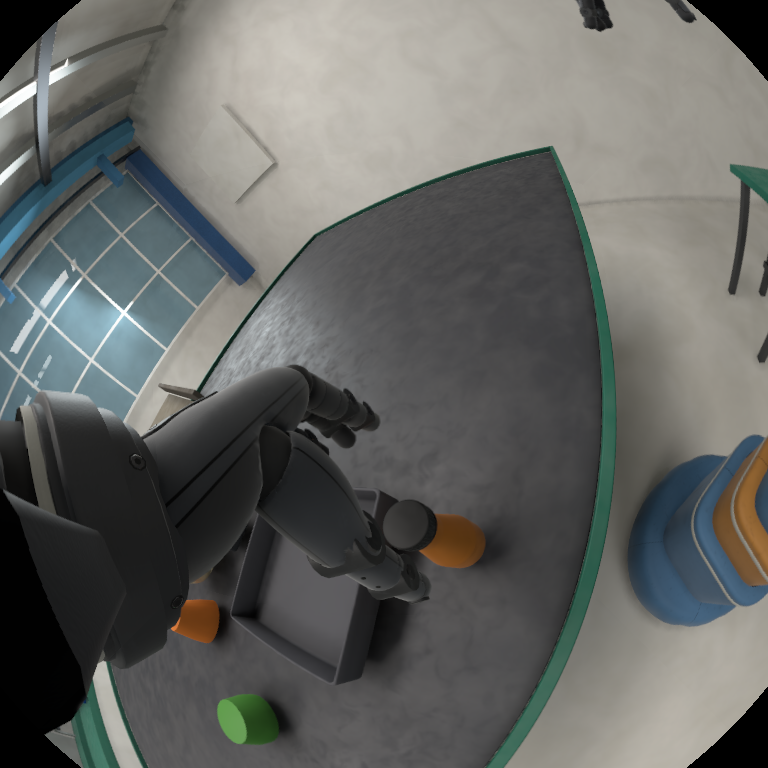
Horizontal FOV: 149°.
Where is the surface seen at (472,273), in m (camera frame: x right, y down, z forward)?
(0.170, -0.213, 0.523)

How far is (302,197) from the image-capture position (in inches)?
110.02

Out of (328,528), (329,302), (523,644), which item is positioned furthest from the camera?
(329,302)

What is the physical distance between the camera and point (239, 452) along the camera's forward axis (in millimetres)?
67

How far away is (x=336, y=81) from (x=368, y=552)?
9.865 ft

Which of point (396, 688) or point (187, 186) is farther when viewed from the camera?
point (187, 186)

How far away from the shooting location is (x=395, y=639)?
231mm

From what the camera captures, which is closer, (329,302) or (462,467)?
(462,467)

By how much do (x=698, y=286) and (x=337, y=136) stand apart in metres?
3.027

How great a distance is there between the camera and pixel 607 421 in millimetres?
233

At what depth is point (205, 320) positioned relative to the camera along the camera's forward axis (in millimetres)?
3840

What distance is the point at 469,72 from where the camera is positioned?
121.3 cm

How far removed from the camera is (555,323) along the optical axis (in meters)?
0.356

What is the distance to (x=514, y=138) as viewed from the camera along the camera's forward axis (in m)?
1.576

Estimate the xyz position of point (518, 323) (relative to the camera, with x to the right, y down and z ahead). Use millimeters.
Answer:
(196, -88, 394)

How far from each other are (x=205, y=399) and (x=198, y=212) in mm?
4865

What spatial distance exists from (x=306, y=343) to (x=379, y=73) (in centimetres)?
246.0

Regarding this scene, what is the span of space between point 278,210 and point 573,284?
370.1 centimetres

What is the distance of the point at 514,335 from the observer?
0.386 meters

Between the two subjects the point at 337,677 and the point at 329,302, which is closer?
the point at 337,677

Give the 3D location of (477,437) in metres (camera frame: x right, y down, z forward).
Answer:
(0.110, 0.063, 0.332)

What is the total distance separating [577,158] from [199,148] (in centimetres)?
400.8

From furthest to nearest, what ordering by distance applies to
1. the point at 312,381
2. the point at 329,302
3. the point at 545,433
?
the point at 329,302, the point at 545,433, the point at 312,381
